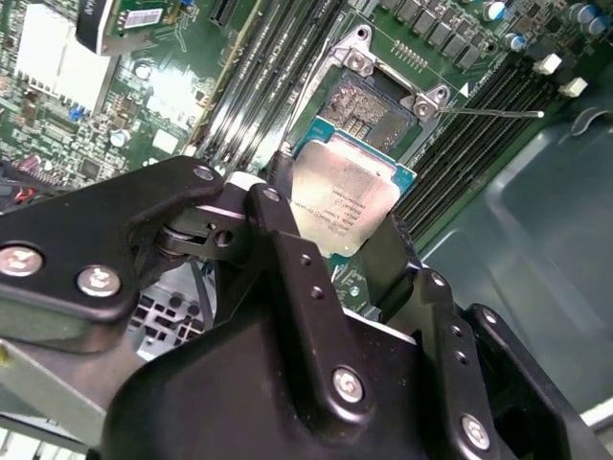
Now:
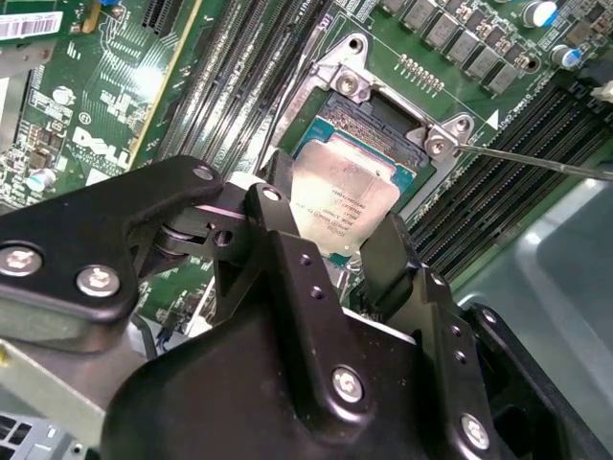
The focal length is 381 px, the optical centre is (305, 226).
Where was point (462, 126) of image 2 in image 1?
[441, 95]
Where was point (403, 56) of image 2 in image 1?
[397, 41]
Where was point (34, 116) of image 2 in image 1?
[120, 88]
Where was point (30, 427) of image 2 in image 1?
hidden
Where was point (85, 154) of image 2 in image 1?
[155, 118]
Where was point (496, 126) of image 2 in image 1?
[467, 95]
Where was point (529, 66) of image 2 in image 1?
[488, 49]
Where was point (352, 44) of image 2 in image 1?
[360, 33]
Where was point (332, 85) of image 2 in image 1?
[345, 63]
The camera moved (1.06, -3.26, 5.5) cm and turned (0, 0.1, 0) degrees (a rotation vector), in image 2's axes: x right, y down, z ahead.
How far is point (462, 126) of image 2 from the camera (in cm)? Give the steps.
In image 1: (441, 95)
Lens distortion: small
Without the rotation = (441, 95) rotated by (0, -0.1, 0) degrees = (440, 95)
Disparity in y = 95 - 126 = -31 px
Pixels from centre = 95 - 226 = -131 px
Depth = (focal length · move down - pixels from centre · move ahead) / disparity = (381 · (-3.26) - (-131) · 5.5) / (-31) = (-1242.06 - (-720.5)) / (-31) = -521.56 / (-31) = 16.8 cm
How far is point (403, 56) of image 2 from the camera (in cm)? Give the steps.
In image 1: (397, 41)
Lens distortion: small
Without the rotation = (397, 41) rotated by (0, -0.1, 0) degrees = (396, 41)
Disparity in y = 41 - 56 = -15 px
Pixels from centre = 41 - 226 = -185 px
Depth = (focal length · move down - pixels from centre · move ahead) / disparity = (381 · (-3.26) - (-185) · 5.5) / (-15) = (-1242.06 - (-1017.5)) / (-15) = -224.56 / (-15) = 15.0 cm
